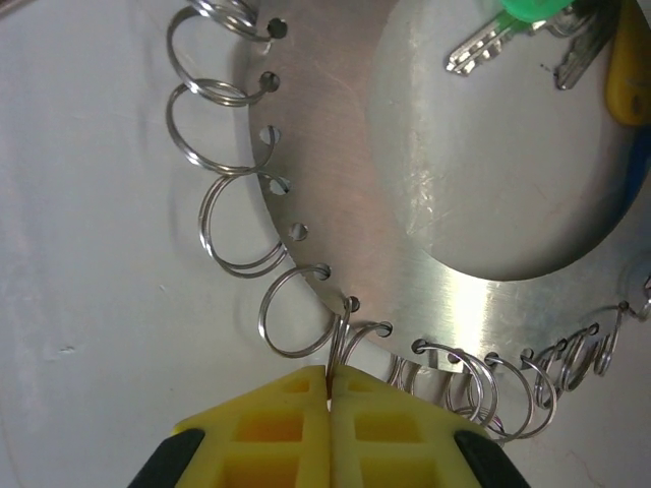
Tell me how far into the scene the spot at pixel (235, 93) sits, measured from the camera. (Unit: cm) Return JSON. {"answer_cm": 9.1}
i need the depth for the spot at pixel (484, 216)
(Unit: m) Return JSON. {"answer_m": 0.113}
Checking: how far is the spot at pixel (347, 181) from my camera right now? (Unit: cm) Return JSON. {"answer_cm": 9.8}
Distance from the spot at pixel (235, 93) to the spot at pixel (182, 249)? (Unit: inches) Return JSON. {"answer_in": 1.5}
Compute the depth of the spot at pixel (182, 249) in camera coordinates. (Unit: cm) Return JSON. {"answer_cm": 9.1}
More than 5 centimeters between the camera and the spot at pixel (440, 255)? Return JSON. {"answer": true}
